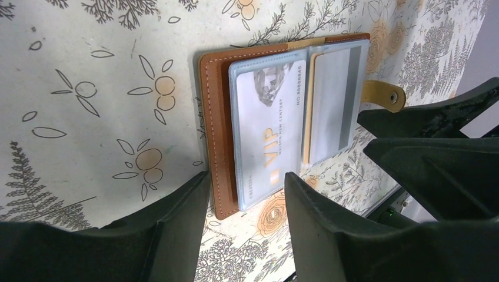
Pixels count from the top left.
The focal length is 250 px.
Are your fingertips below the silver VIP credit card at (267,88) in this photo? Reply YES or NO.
YES
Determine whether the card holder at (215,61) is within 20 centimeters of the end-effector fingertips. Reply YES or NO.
YES
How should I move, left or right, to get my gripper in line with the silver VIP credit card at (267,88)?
right
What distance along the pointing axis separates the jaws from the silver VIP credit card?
approximately 3.4 centimeters
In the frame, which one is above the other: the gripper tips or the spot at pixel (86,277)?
the gripper tips
